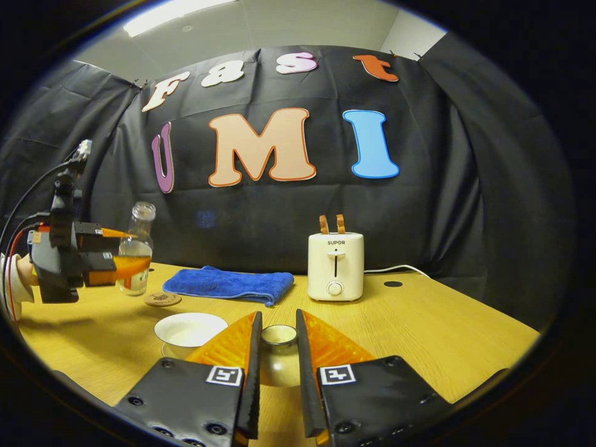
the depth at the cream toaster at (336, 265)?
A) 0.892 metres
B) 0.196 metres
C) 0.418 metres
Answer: C)
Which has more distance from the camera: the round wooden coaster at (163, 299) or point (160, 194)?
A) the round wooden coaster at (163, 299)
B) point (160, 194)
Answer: B)
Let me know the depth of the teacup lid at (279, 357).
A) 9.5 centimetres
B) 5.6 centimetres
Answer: A)
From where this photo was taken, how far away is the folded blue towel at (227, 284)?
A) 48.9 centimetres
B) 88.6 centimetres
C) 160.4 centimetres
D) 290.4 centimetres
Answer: A)
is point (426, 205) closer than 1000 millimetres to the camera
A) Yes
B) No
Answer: A)
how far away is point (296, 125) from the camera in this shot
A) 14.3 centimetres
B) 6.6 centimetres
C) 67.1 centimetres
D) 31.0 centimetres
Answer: C)
